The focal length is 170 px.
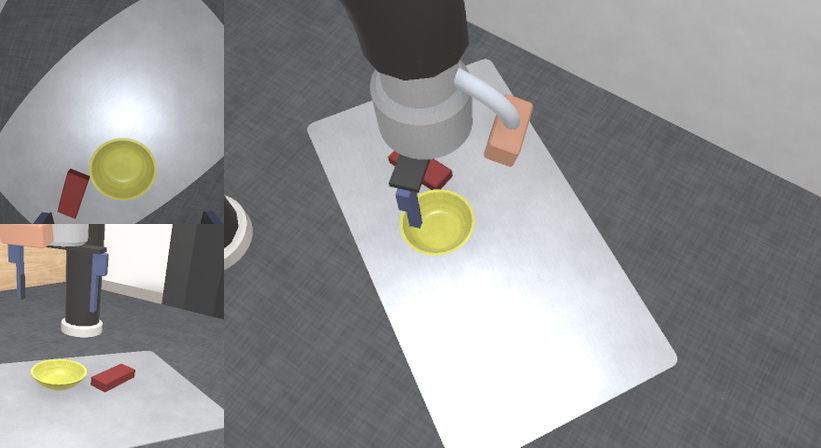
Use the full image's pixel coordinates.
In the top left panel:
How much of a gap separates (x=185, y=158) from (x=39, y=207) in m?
0.24

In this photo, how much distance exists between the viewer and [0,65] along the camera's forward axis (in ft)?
0.70

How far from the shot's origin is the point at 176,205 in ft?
0.67

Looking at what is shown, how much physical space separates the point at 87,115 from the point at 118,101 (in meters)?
0.04

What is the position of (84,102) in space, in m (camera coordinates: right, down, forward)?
(-0.035, -0.013, 0.206)

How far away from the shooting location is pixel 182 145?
19.9 centimetres

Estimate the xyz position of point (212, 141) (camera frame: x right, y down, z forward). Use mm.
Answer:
(137, 35, 195)

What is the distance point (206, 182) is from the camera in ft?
0.65

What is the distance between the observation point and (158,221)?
0.21 metres

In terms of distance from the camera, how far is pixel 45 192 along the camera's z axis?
0.22 meters

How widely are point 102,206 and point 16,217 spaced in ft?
0.58

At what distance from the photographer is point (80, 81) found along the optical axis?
20.5 centimetres

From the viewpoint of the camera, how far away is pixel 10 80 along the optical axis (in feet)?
0.70
